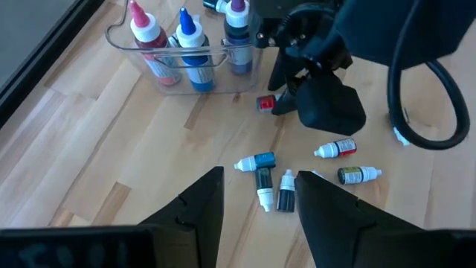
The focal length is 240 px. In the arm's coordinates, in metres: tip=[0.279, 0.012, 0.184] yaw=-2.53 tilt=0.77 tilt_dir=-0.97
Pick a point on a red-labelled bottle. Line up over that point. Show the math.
Red-labelled bottle: at (265, 103)
Spot straight below the gripper: (247, 218)
Error right in the picture ≈ 0.026 m
Error up in the picture ≈ 0.144 m
Picture right, in the arm's axes = (cos(yaw), sin(yaw)) = (cos(-2.53), sin(-2.53)) = (-0.819, -0.574)
Picture up, in the arm's axes = (-sin(yaw), cos(yaw)) = (0.574, -0.819)
Move = error right · picture right + error up · picture up = 0.026 · (-0.819, -0.574) + 0.144 · (0.574, -0.819) = (0.061, -0.133) m
Goal = tip + move = (0.279, 0.012) + (0.061, -0.133) = (0.340, -0.121) m
Length of the move = √(0.061² + (-0.133)²) = 0.146 m
Already lined up (within 0.02 m)? 0.146 ≥ 0.02, so no
